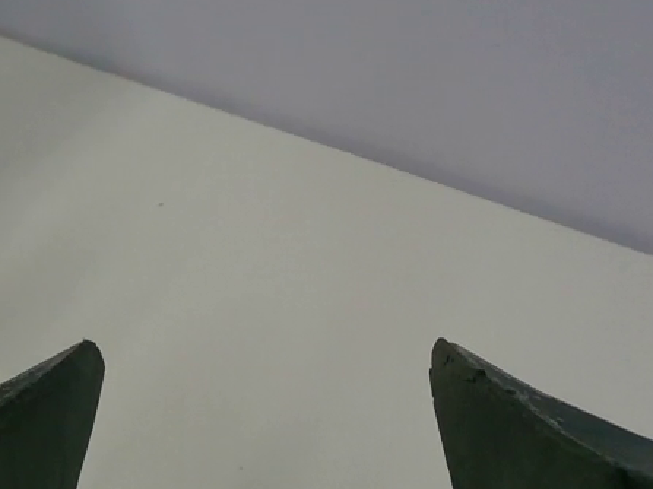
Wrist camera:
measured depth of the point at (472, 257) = 56 centimeters
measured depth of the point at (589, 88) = 50 centimeters
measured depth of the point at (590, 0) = 46 centimeters
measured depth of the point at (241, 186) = 60 centimeters
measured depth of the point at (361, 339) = 49 centimeters
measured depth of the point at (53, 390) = 11 centimeters
